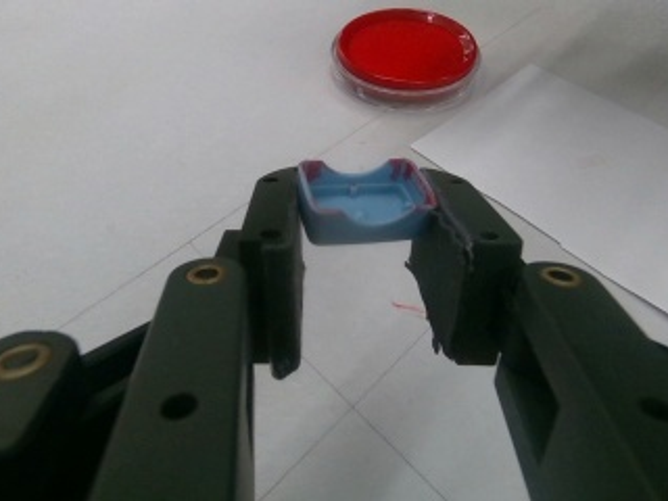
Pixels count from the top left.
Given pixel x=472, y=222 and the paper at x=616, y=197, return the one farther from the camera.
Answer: The paper at x=616, y=197 is more distant.
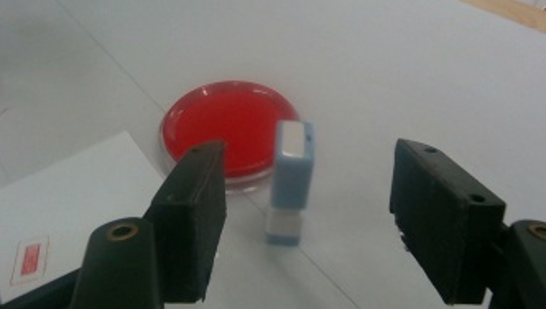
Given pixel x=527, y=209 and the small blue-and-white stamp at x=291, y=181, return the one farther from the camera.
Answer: Pixel x=527, y=209 is more distant.
